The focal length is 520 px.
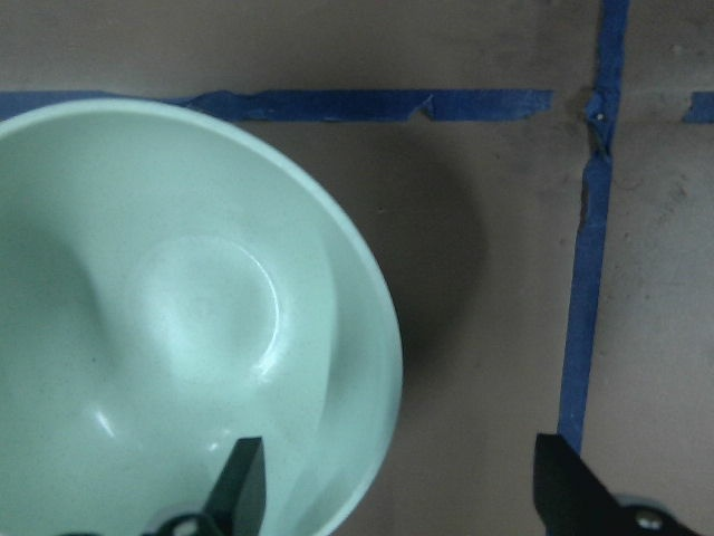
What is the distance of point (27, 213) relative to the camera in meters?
0.151

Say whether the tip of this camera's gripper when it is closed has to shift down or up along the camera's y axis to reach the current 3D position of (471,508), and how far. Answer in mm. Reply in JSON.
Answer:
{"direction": "down", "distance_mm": 37}

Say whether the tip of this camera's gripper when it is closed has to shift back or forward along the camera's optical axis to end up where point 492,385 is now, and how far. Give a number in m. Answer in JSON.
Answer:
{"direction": "forward", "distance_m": 0.031}

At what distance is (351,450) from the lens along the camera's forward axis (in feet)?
0.480

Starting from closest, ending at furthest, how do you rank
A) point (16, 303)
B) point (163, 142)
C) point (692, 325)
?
1. point (163, 142)
2. point (16, 303)
3. point (692, 325)

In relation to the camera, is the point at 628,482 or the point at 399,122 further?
the point at 628,482

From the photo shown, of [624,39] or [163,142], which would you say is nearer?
[163,142]

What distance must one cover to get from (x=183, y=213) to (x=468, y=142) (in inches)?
3.75

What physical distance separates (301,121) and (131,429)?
0.397 feet

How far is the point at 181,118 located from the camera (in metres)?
0.121

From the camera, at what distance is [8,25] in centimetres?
16.4

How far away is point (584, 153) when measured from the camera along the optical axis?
17.2 cm

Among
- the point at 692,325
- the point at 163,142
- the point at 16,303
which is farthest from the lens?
the point at 692,325

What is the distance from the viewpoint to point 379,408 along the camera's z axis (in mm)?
138

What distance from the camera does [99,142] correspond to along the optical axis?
0.135 m

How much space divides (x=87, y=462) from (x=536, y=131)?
18.3 cm

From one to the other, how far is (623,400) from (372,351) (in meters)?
0.109

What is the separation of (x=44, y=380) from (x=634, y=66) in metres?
0.216

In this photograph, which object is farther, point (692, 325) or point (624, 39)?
point (692, 325)

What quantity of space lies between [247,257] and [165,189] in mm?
33

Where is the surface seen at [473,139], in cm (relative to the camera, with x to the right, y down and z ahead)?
(3.8, -4.3, 17.1)

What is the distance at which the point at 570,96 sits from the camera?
0.168 meters

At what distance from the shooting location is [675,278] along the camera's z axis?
18.1 cm

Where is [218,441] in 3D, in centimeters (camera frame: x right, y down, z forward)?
(-4.9, 6.1, 18.1)

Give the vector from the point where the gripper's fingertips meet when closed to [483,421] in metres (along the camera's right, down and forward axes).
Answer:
(0.035, 0.000, 0.034)

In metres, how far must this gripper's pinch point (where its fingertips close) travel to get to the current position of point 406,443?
0.038

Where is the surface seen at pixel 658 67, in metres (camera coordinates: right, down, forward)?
(0.096, -0.064, 0.166)
